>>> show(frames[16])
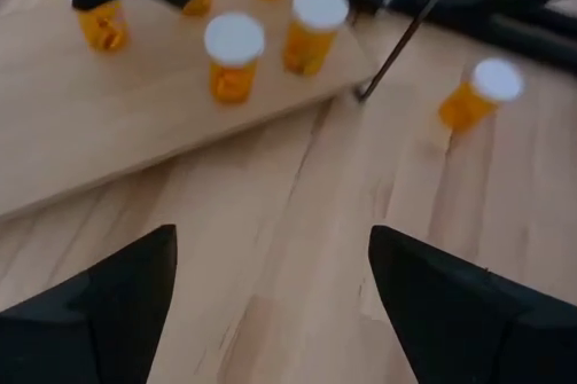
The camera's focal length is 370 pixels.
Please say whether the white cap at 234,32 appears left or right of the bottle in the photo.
Left.
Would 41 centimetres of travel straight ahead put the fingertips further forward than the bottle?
Yep.
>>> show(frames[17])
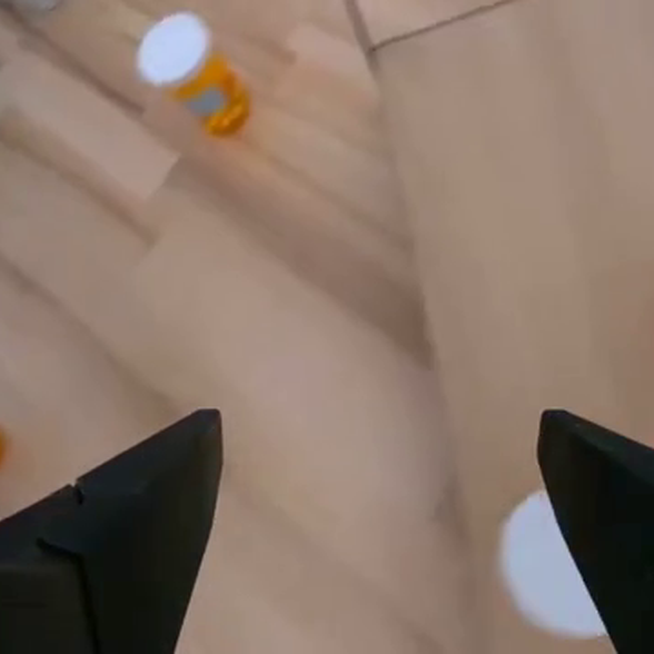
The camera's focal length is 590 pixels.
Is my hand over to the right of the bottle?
Yep.
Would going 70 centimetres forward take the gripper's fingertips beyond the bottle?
Yep.
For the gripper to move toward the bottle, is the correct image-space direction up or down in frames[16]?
Up.
